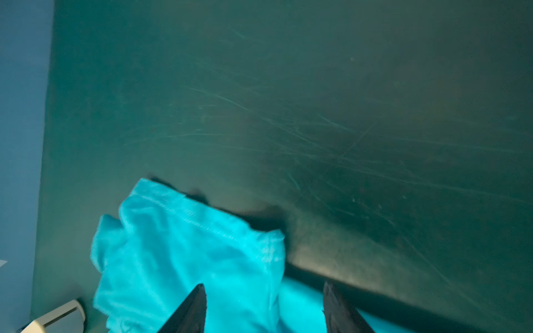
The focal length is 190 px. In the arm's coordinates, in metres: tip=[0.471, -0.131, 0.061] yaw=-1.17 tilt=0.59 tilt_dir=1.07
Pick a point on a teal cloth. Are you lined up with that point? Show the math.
Teal cloth: pixel (175, 244)
Going straight down, the gripper lands at: (287, 245)
Offset right in the picture: about -0.105 m
Offset up in the picture: about -0.011 m
Picture right, in the arm's axes = (cos(yaw), sin(yaw)) = (cos(-1.17), sin(-1.17)) = (0.390, -0.921)
Picture up, in the arm's axes = (-sin(yaw), cos(yaw)) = (0.921, 0.390)
Move = offset right * picture right + offset up * picture up = -0.105 * (0.390, -0.921) + (-0.011) * (0.921, 0.390) = (-0.051, 0.092) m
New position = tip + move = (0.471, -0.131) + (-0.051, 0.092) = (0.420, -0.039) m
Length of the move = sqrt((-0.051)^2 + 0.092^2) = 0.105 m
Lined up (within 0.02 m)? 0.105 >= 0.02, so no
